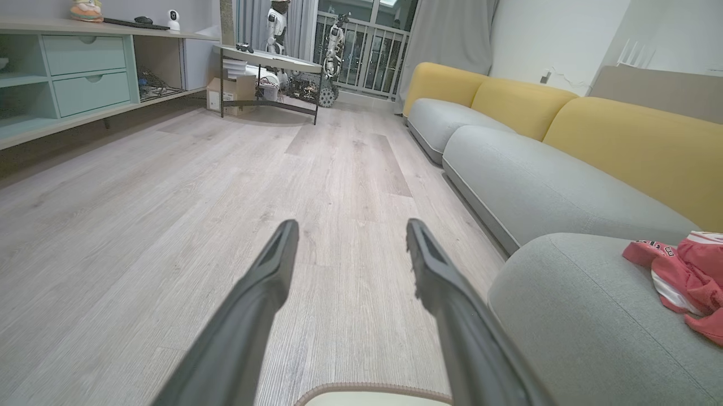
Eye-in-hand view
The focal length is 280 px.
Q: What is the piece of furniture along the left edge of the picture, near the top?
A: It is a low cabinet with pale green drawers and open shelves.
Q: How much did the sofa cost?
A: The photo can't show what the sofa cost, so I can't tell.
Q: Which is the more faraway one, the small dark-framed table at 265,62 or pixel 661,259? Tell me briefly.
A: The small dark-framed table at 265,62.
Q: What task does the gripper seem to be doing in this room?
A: It isn't clear, as the open gripper is just pointing across a living room floor without holding anything.
